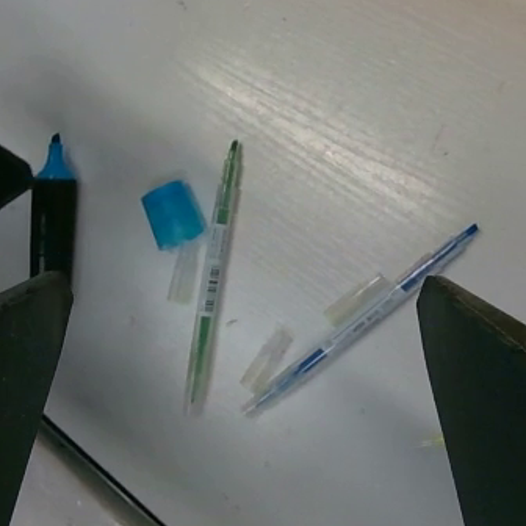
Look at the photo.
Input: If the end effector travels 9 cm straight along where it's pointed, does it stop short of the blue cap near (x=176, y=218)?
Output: yes
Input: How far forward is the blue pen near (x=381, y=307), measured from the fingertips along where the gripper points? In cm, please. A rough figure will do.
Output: around 7 cm
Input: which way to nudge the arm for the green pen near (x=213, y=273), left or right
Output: left
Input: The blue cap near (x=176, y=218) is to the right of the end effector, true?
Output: no
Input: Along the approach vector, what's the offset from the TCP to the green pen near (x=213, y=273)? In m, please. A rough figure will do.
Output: around 0.10 m
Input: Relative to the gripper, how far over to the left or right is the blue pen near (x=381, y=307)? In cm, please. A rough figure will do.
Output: 6 cm to the right
